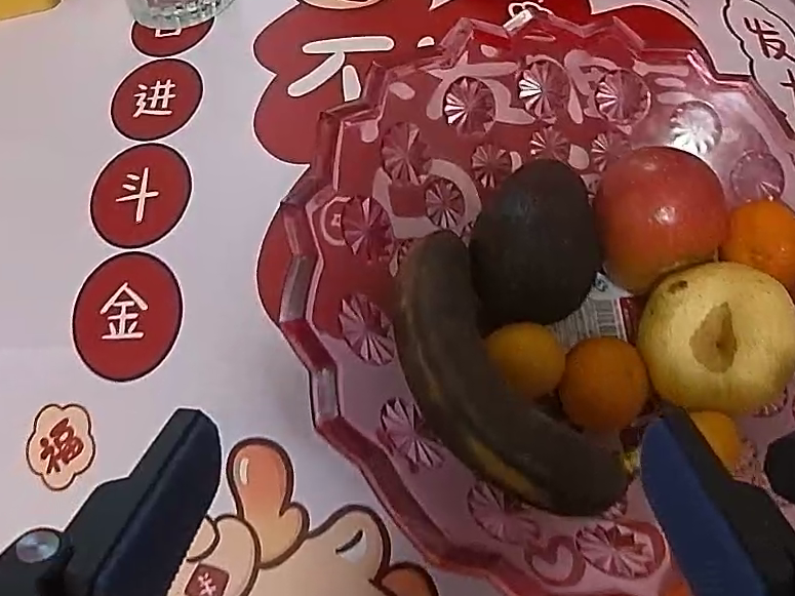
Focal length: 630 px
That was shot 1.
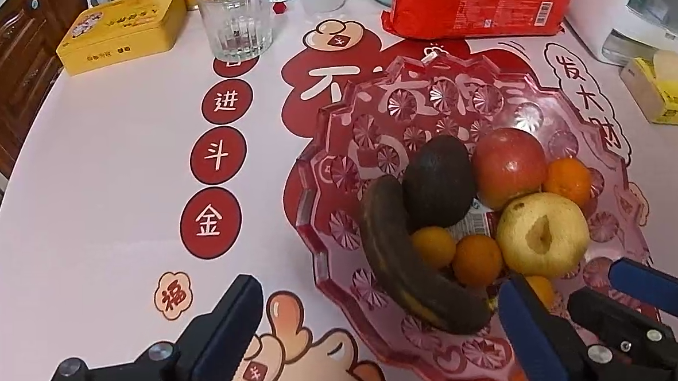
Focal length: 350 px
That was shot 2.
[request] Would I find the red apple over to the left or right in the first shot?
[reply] right
